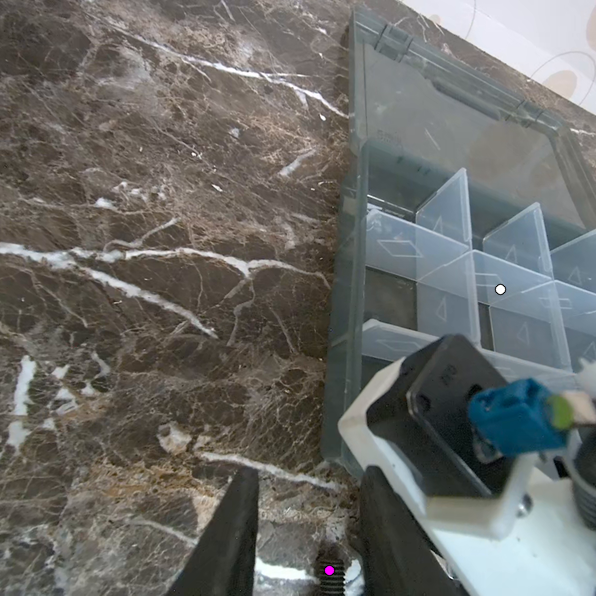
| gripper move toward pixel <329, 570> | right: 1 centimetre, down: 11 centimetres, forward: 4 centimetres |
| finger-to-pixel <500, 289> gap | 23 centimetres |
